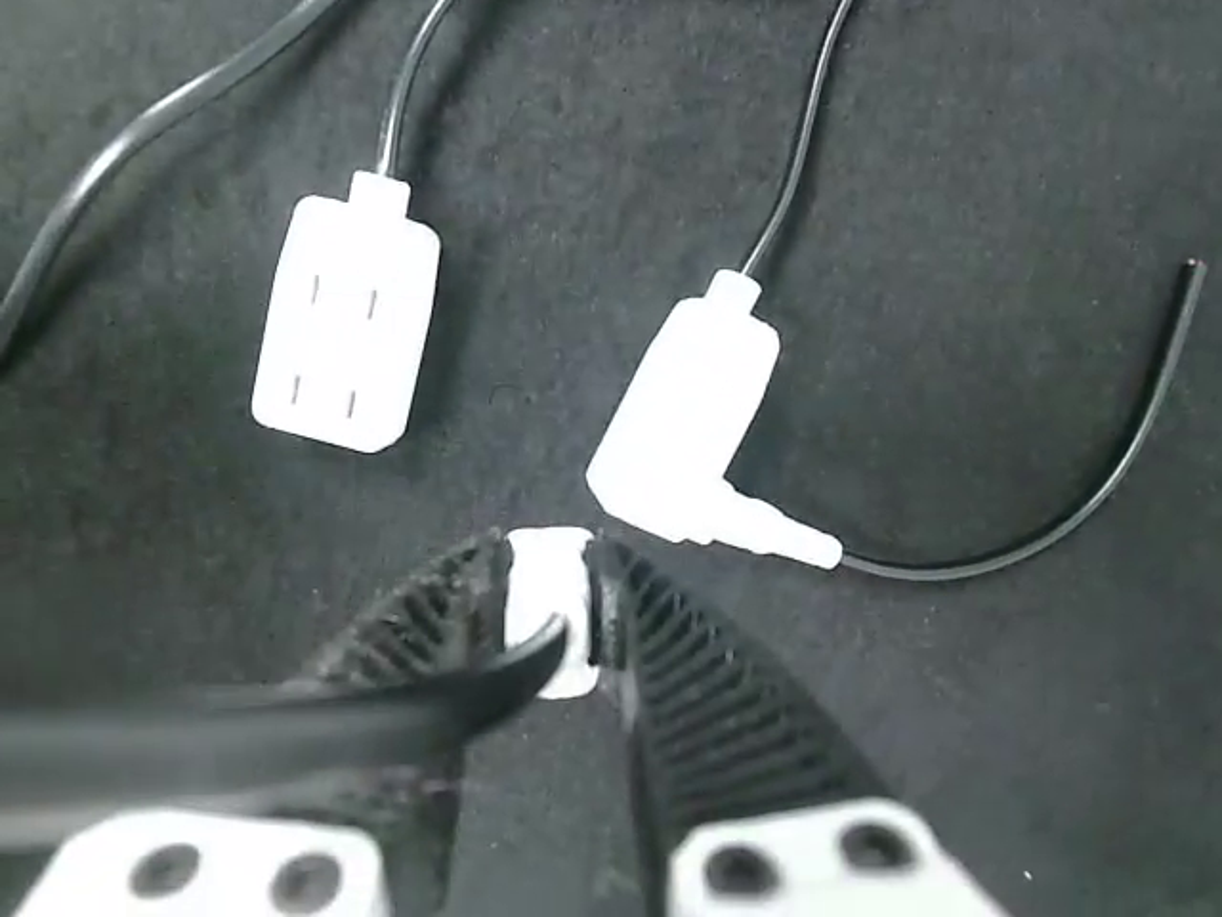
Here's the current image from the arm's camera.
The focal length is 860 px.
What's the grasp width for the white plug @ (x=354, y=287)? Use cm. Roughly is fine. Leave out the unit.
3
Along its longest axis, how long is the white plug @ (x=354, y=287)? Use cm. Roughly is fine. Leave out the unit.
5
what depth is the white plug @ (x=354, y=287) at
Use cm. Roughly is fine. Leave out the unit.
17
